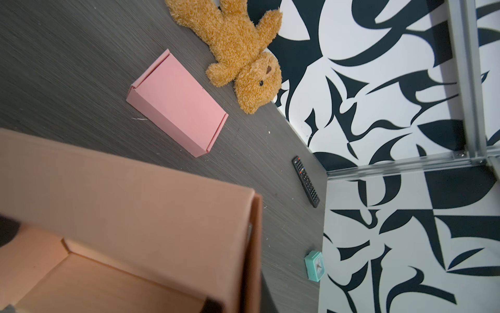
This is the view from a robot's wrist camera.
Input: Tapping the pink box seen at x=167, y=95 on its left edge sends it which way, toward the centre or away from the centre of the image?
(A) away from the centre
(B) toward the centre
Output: (B) toward the centre
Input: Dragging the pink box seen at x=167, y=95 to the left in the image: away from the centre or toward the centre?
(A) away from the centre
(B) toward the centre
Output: (A) away from the centre
